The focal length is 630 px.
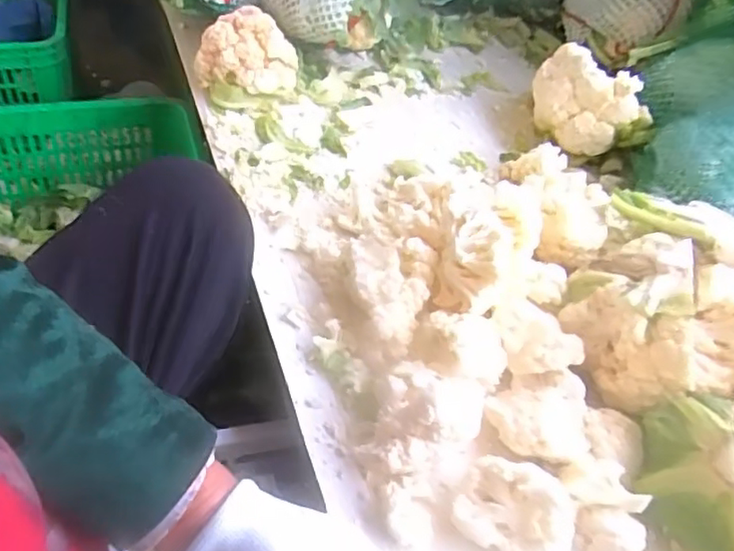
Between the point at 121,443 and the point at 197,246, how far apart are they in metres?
0.20

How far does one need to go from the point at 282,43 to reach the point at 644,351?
1.724 ft

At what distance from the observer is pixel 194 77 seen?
2.604ft

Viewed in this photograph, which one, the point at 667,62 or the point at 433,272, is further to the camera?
the point at 667,62

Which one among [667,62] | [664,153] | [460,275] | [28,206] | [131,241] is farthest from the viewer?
[28,206]

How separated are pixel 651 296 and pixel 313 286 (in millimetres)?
291

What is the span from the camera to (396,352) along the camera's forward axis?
22.74 inches

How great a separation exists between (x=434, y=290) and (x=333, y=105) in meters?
0.32

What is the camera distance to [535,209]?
0.63 m

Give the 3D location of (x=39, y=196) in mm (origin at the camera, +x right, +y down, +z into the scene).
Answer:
(-514, -125, 918)

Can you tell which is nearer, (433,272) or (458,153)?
(433,272)

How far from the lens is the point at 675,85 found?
2.788 feet

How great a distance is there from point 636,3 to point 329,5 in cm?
41.7

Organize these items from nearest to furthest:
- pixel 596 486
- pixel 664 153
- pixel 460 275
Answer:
pixel 596 486 → pixel 460 275 → pixel 664 153

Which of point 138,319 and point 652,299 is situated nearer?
point 138,319

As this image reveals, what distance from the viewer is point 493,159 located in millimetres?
837

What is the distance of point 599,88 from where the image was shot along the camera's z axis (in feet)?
2.62

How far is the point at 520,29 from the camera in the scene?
42.55 inches

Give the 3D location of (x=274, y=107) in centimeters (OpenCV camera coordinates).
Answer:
(-12.1, -21.5, 80.5)

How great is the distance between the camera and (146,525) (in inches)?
13.27

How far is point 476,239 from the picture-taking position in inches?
23.15

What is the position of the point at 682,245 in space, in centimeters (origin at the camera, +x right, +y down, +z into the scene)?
(27.5, -2.6, 64.5)

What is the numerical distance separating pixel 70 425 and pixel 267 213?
0.40 meters
